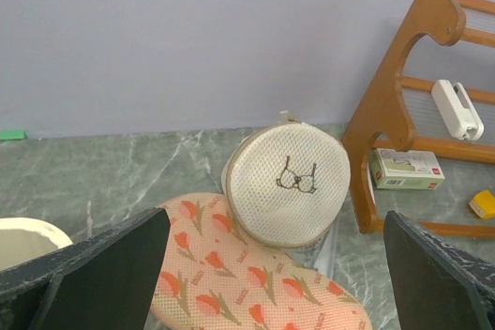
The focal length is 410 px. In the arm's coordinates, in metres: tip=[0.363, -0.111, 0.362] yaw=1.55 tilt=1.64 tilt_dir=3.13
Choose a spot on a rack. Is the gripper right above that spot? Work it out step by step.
Rack: at (451, 16)
Spot straight below the gripper: below the picture
Gap right in the picture: about 0.192 m
Gap up in the picture: about 0.335 m
Picture right, in the arm's axes = (cos(yaw), sin(yaw)) = (cos(1.55), sin(1.55)) = (0.021, 1.000)
Picture up, in the arm's axes = (-sin(yaw), cos(yaw)) = (-1.000, 0.021)
Move = gap right * picture right + gap up * picture up = 0.192 * (0.021, 1.000) + 0.335 * (-1.000, 0.021) = (-0.331, 0.199) m
Goal = tip + move = (0.363, -0.111) + (-0.331, 0.199) = (0.032, 0.088) m
Length of the move = sqrt((-0.331)^2 + 0.199^2) = 0.386 m
Lined up (within 0.02 m)? 0.386 >= 0.02, so no
